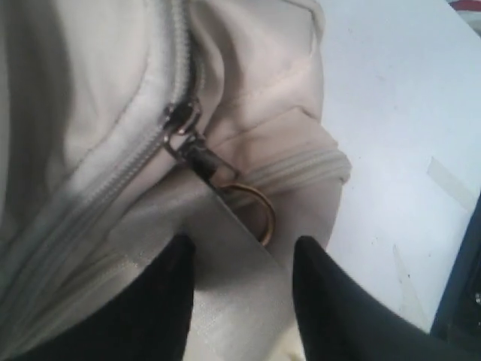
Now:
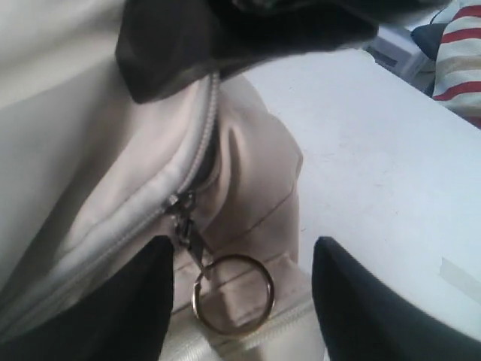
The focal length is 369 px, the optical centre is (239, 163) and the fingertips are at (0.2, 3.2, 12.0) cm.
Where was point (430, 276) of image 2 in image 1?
[418, 172]
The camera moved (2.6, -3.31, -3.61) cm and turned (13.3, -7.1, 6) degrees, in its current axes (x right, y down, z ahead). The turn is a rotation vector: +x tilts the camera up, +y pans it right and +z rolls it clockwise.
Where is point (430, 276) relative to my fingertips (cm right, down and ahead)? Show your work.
Match in image 1: (418, 172)
Lens distortion: small
Corrected for the turn = (418, 172) rotated by (-13.3, 7.1, -6) degrees = (489, 240)
Shift in x = 489 − 430 = 59 px
Pixels from centre = 489 − 239 = 250 px
Depth = (focal length × move right − pixels from centre × move ahead) / shift = (369 × 2.6 − 250 × (-3.61)) / 59 = (959.4 − (-902.5)) / 59 = 1861.9 / 59 = 31.6 cm
Right of the camera ≈ 16.2 cm
Down from the camera ≈ 9.5 cm
Offset = (right, down, depth) − fingertips = (16.2, 9.5, 31.6) − (0.2, 3.2, 12.0) = (16.0, 6.3, 19.6) cm
If I closed now, would that point be between the fingertips? no
